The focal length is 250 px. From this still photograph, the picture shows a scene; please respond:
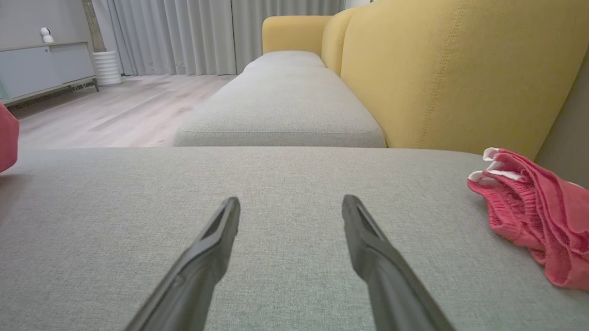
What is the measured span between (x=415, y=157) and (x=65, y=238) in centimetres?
45.1

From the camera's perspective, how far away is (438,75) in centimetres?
52.0

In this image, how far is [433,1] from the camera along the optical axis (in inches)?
20.99

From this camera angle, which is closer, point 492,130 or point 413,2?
point 492,130

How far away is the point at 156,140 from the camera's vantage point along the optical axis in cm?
143.9

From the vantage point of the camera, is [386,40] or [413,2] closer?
[413,2]

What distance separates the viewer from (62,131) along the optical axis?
1598mm

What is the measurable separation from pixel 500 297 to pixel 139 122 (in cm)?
201.0

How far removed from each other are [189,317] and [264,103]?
705mm

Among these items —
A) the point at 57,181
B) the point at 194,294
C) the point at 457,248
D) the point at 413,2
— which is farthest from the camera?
the point at 413,2

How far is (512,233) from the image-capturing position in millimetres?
224

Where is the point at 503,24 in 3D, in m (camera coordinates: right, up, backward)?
(0.369, 0.250, -0.460)

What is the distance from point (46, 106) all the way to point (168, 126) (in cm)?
146.8

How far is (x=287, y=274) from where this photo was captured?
0.640ft

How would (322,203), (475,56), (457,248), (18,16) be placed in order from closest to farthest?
(457,248), (322,203), (475,56), (18,16)

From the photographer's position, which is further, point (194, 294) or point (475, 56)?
point (475, 56)

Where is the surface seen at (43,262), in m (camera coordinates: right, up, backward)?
(-0.213, -0.082, -0.197)

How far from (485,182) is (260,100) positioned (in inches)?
23.59

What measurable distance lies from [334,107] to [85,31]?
345.1cm

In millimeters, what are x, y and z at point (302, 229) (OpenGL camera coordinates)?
(7, -61, -238)

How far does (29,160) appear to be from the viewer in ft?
1.250

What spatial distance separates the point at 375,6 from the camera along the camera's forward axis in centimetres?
101.0

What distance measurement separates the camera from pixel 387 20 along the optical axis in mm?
780
